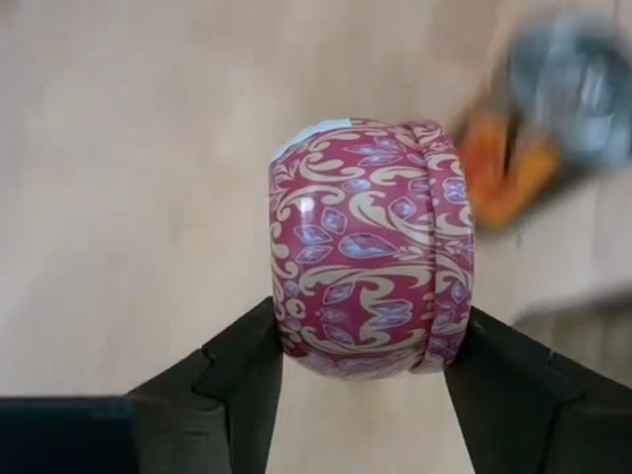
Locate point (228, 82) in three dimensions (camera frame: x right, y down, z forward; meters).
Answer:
(-0.052, -0.092, 0.255)

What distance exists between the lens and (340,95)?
0.266 meters

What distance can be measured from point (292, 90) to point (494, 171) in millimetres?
131

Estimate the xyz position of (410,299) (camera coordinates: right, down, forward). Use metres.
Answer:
(0.018, 0.012, 0.080)

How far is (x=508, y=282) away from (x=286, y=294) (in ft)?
0.654

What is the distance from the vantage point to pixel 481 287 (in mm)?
241

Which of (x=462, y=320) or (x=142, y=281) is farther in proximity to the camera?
(x=142, y=281)

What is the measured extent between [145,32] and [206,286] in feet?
0.526

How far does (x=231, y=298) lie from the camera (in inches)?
8.45

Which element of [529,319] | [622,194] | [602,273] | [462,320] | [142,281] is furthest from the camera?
[622,194]

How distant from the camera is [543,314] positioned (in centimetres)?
22.1

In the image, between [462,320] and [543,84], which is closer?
[462,320]

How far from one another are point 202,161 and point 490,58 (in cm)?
21.3

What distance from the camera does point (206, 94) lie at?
24.9cm

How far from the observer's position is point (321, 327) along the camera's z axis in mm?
83

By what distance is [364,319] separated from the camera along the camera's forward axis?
8.1cm

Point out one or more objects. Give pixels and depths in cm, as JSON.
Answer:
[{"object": "pink patterned candle stick holder", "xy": [366, 250], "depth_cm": 8.0}]

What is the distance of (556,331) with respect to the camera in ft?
0.663
